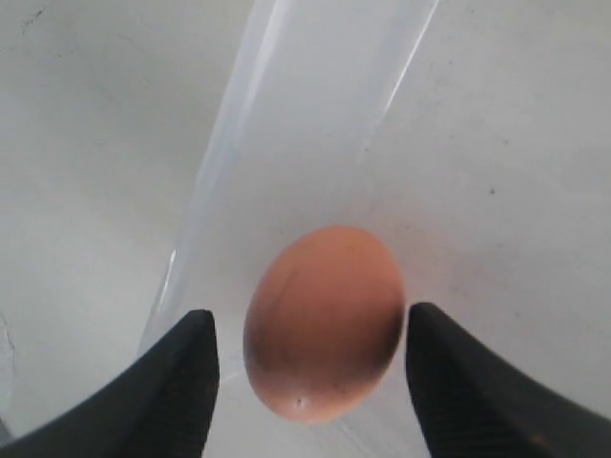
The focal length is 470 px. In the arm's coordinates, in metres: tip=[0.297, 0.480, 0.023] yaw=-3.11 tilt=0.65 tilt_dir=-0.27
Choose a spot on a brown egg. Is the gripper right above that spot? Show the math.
Brown egg: at (323, 326)
Spot straight below the gripper: (310, 342)
Offset right in the picture ≈ 0.005 m
Offset up in the picture ≈ 0.007 m
Picture right, in the arm's axes = (cos(yaw), sin(yaw)) = (cos(-3.11), sin(-3.11)) = (-1.000, -0.032)
Picture up, in the arm's axes = (-sin(yaw), cos(yaw)) = (0.032, -1.000)
Move = offset right × picture right + offset up × picture up = 0.005 × (-1.000, -0.032) + 0.007 × (0.032, -1.000) = (-0.005, -0.007) m
Goal = tip + move = (0.297, 0.480) + (-0.005, -0.007) = (0.292, 0.473) m
Distance to move = √((-0.005)² + (-0.007)²) = 0.009 m
Lined up (within 0.02 m)? 0.009 < 0.02, so yes
